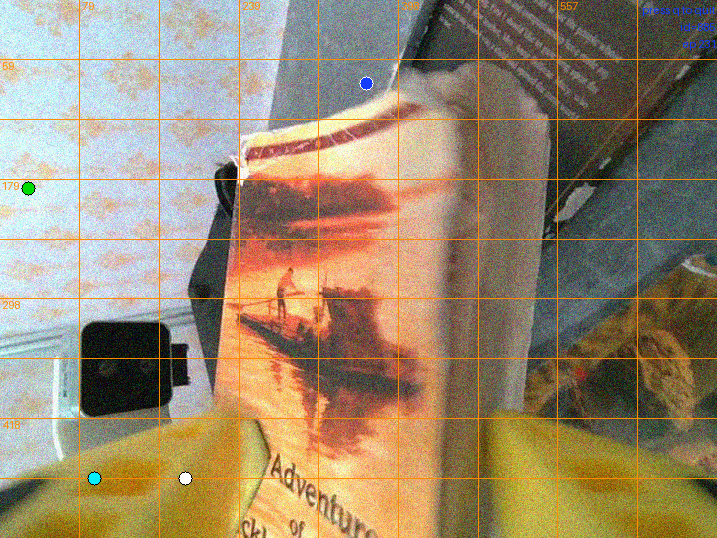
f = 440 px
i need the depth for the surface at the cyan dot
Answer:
Around 6.8 cm
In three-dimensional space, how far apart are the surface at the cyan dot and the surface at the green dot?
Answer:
Around 64.8 cm
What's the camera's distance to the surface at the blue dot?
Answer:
Around 34.4 cm
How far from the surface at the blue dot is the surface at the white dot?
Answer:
Around 32.9 cm
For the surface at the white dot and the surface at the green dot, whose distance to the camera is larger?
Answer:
The surface at the green dot
